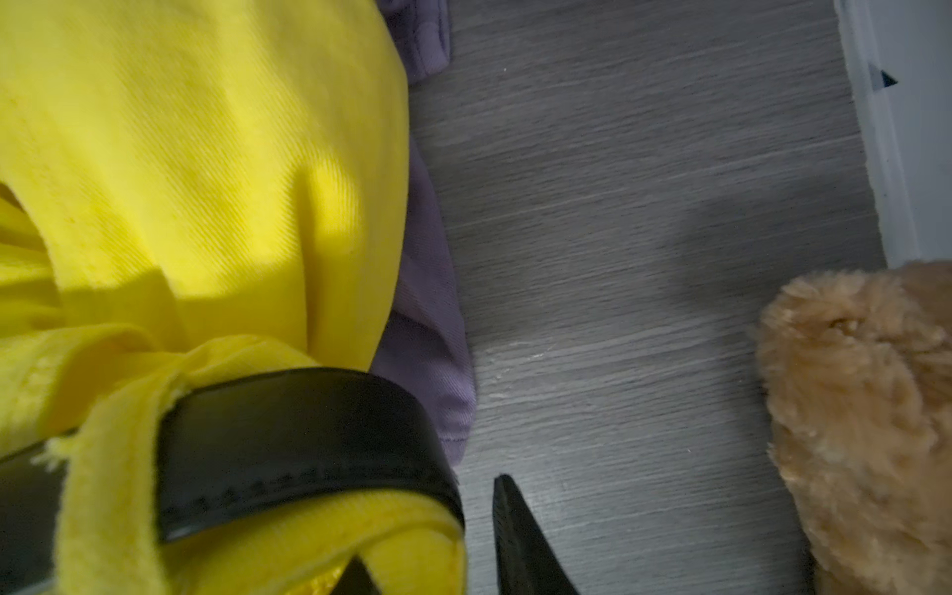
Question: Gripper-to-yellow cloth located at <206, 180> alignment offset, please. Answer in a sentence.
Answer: Adjust 7.1 cm to the left and 7.4 cm up.

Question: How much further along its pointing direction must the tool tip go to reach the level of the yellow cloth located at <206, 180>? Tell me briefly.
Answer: The yellow cloth located at <206, 180>: 3.3 cm.

